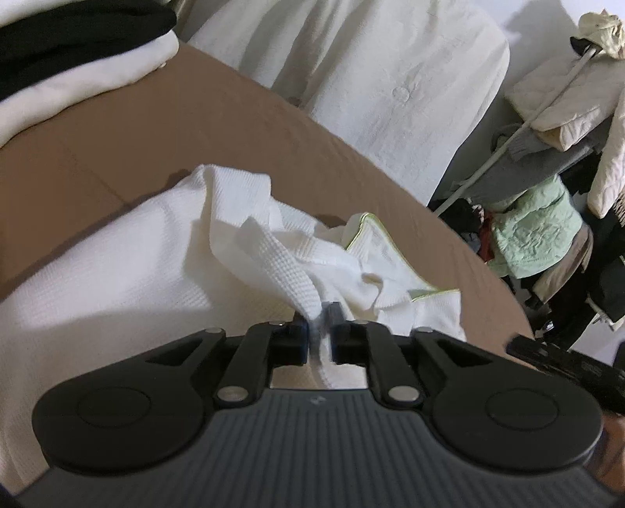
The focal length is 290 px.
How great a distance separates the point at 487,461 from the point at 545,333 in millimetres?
2140

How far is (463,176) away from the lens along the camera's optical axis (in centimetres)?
98.5

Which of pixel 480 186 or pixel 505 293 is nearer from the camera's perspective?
pixel 505 293

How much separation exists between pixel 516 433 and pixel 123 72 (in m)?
0.39

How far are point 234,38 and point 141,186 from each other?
0.66 meters

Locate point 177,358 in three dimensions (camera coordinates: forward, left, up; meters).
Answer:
(0.081, 0.044, -0.034)

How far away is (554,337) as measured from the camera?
1364 millimetres

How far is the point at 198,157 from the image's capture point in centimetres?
26.2

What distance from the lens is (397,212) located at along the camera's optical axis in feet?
1.59

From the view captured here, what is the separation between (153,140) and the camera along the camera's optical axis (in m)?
0.24

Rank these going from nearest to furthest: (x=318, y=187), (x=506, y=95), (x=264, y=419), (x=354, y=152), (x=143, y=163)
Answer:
(x=264, y=419)
(x=143, y=163)
(x=318, y=187)
(x=354, y=152)
(x=506, y=95)

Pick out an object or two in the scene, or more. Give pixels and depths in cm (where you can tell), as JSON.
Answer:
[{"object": "white waffle-knit garment", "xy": [129, 270]}, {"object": "mint-green quilted jacket", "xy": [535, 231], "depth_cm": 94.7}]

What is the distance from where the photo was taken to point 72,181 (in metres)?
0.16

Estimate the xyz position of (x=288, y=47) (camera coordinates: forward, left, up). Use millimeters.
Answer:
(614, 69, 523)

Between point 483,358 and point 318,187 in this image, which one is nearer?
point 483,358

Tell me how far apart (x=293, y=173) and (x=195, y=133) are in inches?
5.08

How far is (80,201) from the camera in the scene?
15.8 centimetres

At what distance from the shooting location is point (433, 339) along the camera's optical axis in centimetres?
9.0
